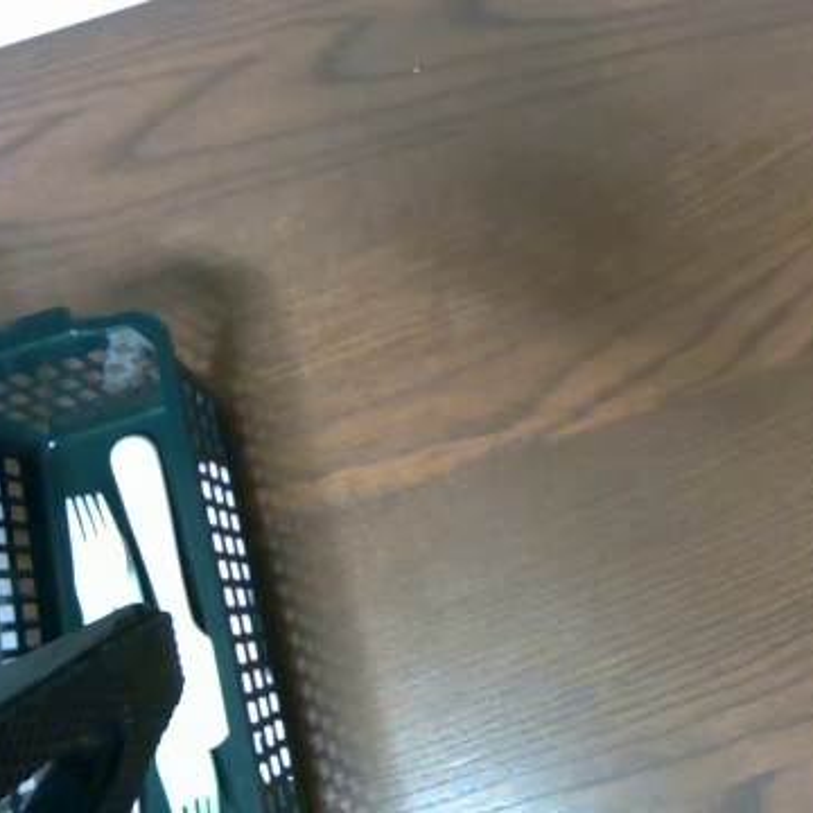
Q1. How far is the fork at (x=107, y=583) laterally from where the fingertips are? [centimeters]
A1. left: 20.4 centimeters

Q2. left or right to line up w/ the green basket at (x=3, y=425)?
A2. left

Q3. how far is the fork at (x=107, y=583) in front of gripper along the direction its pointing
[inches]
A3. approx. 8.6 inches

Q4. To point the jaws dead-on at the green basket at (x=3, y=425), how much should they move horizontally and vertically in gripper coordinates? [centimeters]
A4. left: 25.1 centimeters, down: 8.6 centimeters

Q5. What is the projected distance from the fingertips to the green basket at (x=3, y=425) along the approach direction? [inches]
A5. approx. 9.6 inches

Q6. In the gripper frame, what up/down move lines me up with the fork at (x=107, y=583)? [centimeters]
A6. down: 16.1 centimeters

